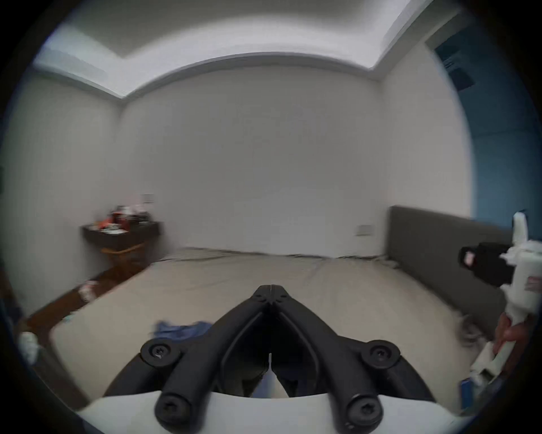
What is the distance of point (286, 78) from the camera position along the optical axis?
1144 mm

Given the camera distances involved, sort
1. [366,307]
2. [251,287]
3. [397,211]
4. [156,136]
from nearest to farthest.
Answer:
[366,307]
[251,287]
[397,211]
[156,136]

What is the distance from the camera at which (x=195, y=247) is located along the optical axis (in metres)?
1.42

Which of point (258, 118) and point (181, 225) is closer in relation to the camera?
point (258, 118)

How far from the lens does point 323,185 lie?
4.221ft

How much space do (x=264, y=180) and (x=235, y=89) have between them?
94.8 centimetres

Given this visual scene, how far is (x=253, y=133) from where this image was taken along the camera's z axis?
124.8 cm

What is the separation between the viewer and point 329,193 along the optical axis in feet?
4.25

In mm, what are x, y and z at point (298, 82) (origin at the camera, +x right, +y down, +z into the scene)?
(251, -1269, 1146)

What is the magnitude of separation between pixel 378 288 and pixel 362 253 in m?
0.59

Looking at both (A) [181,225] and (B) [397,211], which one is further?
(A) [181,225]

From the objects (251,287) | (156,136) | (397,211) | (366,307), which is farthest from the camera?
(156,136)

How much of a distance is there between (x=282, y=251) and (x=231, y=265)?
47.8 centimetres

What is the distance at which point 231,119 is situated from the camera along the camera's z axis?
1.23 m

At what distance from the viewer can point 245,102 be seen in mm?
1201

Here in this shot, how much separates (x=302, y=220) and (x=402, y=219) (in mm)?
877

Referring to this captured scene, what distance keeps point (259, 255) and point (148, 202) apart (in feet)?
4.30

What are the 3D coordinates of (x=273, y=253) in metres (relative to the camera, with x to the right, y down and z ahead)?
(0.022, 0.316, 1.401)

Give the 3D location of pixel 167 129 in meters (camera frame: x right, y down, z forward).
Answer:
(-1.067, -0.905, 1.260)

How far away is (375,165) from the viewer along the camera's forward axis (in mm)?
1226

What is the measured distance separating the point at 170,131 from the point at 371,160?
196.3 centimetres

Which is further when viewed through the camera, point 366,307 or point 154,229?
point 154,229

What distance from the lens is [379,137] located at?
118.1cm
